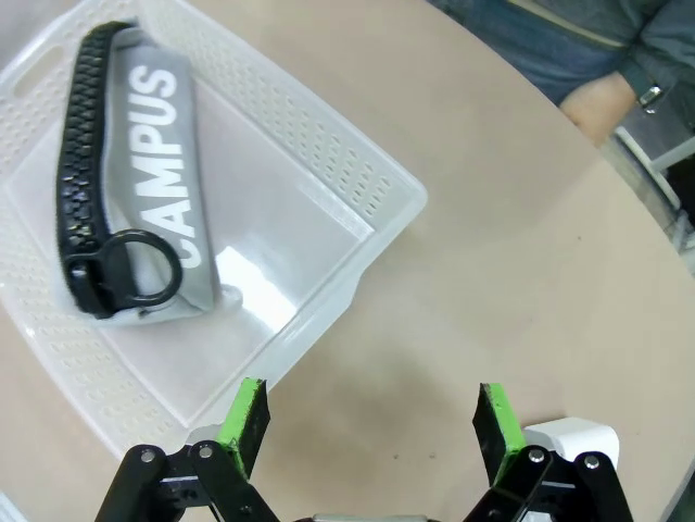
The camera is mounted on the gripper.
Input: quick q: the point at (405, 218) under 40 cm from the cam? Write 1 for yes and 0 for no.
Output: 1
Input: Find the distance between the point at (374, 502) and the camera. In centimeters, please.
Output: 24.1 cm.
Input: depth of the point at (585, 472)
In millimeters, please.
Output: 80 mm.
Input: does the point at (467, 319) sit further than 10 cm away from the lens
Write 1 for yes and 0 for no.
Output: 1
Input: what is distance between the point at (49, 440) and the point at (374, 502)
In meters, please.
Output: 0.252 m.
